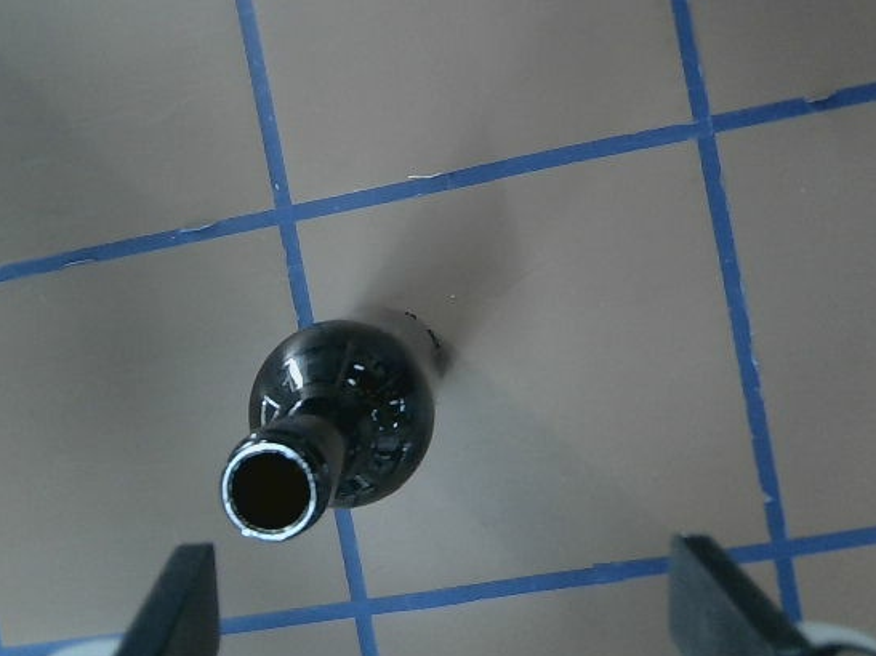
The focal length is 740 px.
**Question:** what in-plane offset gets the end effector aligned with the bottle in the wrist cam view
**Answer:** left 1.1in; up 0.4in

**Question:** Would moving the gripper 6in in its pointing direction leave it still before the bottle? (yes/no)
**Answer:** no

